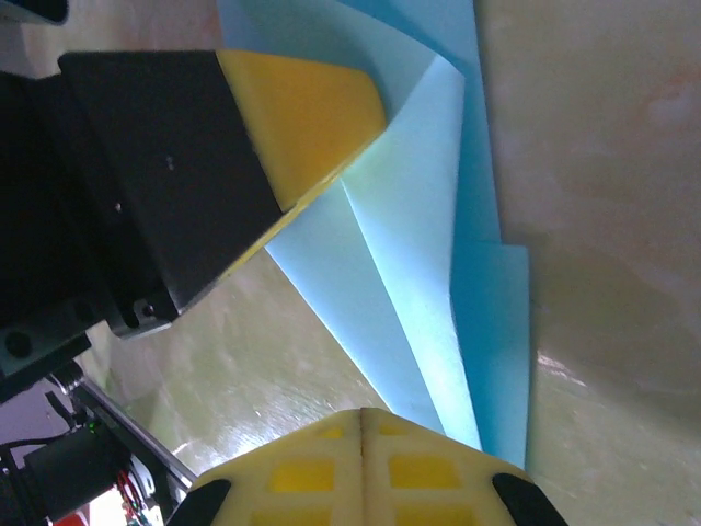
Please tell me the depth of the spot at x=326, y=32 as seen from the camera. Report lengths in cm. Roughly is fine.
The camera is 12 centimetres from the spot at x=326, y=32.
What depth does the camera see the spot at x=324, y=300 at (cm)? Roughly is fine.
15 centimetres.
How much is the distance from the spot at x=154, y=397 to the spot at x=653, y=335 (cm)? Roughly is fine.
I get 31 centimetres.
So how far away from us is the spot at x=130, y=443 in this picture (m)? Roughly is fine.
Maybe 0.36 metres.
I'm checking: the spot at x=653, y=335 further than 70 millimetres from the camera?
yes
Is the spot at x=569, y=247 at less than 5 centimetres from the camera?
no
